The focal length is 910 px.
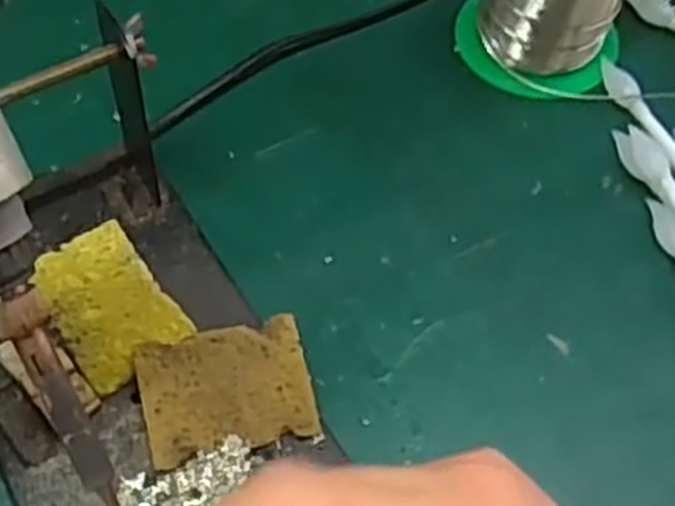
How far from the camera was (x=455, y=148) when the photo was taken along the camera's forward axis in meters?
0.377

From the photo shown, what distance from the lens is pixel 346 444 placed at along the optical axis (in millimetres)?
309

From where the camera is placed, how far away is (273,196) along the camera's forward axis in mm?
357

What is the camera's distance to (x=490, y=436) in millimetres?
319

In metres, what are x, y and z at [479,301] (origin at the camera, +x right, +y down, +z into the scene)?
(0.051, 0.018, 0.344)

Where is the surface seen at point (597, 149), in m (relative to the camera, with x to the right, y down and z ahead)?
(0.103, -0.042, 0.380)

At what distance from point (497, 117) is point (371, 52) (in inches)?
2.42

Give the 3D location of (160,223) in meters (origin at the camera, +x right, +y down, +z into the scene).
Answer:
(-0.067, -0.011, 0.336)

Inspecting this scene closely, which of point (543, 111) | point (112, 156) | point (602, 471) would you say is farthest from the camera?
point (543, 111)

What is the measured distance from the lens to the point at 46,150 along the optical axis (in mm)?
362

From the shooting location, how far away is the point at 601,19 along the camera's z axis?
0.379m

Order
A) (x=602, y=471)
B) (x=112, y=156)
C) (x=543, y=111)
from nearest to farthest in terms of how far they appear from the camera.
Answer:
(x=602, y=471), (x=112, y=156), (x=543, y=111)

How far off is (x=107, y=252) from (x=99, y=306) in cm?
2.2

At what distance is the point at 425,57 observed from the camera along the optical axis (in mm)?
401

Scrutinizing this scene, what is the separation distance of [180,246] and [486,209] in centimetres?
12.1

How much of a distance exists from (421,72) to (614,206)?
96 mm

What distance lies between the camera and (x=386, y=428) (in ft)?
1.036

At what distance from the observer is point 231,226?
34.5cm

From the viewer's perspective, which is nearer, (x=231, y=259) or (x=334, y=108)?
(x=231, y=259)

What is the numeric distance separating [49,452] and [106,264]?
69 mm

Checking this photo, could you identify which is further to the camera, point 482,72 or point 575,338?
point 482,72

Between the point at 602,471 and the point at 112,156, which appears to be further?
the point at 112,156
